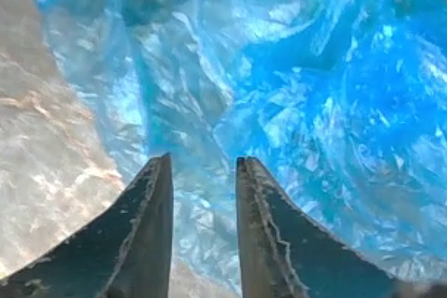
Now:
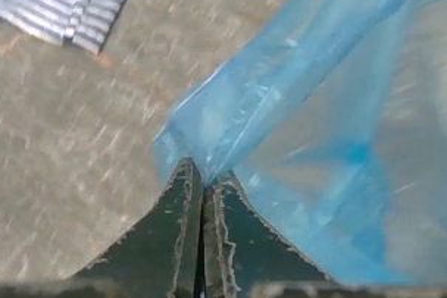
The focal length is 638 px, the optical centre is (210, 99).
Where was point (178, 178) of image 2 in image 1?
on the gripper
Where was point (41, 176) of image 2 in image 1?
out of view
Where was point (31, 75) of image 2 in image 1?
out of view
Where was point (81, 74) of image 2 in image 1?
out of view
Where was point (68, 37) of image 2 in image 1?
out of view
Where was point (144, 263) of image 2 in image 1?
on the gripper
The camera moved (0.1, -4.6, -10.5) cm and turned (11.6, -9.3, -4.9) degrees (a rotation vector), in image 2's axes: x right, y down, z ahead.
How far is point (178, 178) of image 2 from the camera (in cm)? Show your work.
In image 1: it moves with the camera, so can't triangulate
Depth ≈ 12.5 cm
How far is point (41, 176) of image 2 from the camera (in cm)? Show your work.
In image 1: out of view, so can't triangulate
Depth ≈ 46.8 cm
